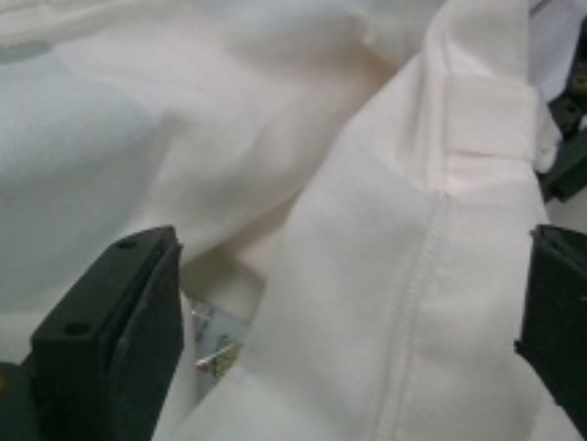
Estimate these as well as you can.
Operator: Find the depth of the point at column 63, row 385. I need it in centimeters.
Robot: 6.9 cm
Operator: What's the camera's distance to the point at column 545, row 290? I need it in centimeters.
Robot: 9.1 cm
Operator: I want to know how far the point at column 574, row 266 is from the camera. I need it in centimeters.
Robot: 8.5 cm
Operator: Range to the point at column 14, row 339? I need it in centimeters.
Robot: 18.2 cm
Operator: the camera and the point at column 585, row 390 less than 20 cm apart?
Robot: yes
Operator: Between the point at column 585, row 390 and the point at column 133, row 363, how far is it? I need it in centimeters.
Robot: 6.1 cm
